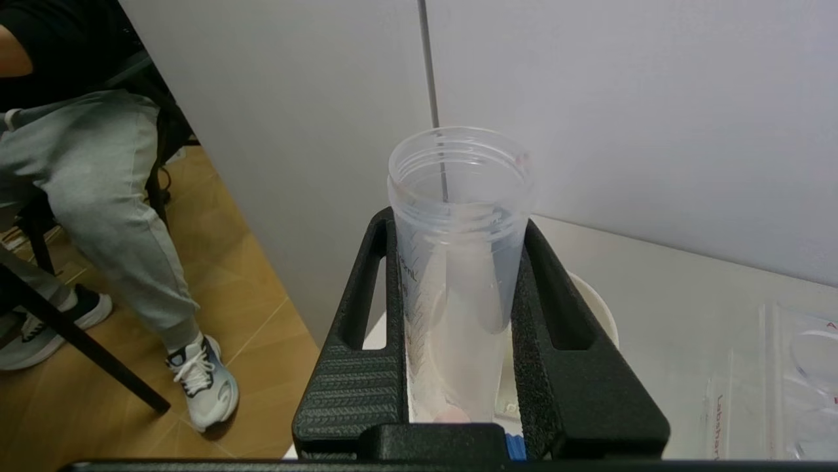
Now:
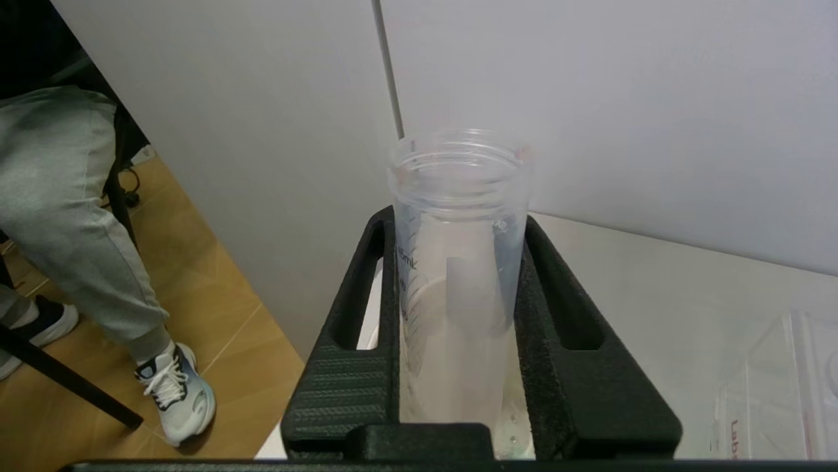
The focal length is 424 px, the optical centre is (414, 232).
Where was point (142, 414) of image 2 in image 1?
[170, 400]
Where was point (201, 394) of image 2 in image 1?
[226, 384]
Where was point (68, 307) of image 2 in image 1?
[103, 296]
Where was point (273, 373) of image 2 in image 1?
[294, 368]
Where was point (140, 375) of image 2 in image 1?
[171, 362]
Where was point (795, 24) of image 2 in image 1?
[773, 69]
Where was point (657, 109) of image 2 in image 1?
[661, 132]
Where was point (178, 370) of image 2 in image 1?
[205, 359]
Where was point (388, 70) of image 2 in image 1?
[428, 90]
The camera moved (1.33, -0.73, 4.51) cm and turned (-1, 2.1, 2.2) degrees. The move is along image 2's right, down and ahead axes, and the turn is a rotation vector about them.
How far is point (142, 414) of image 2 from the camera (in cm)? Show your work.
Match in image 1: (170, 400)
Lens distortion: small
Without the rotation = (170, 400) rotated by (1, -2.1, -2.2) degrees = (157, 405)
Shift in x = 157 - 142 = 15 px
Pixels from centre = 157 - 414 = -257 px
Depth = (focal length · move right - pixels from centre · move ahead) / shift = (424 · 1.33 - (-257) · 4.51) / 15 = (563.92 - (-1159.07)) / 15 = 1722.99 / 15 = 114.9 cm
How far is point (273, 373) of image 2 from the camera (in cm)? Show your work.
Match in image 1: (294, 368)
Lens distortion: small
Without the rotation = (294, 368) rotated by (1, -2.1, -2.2) degrees = (283, 366)
Shift in x = 283 - 273 = 10 px
Pixels from centre = 283 - 414 = -131 px
Depth = (focal length · move right - pixels from centre · move ahead) / shift = (424 · 1.33 - (-131) · 4.51) / 10 = (563.92 - (-590.81)) / 10 = 1154.73 / 10 = 115.5 cm
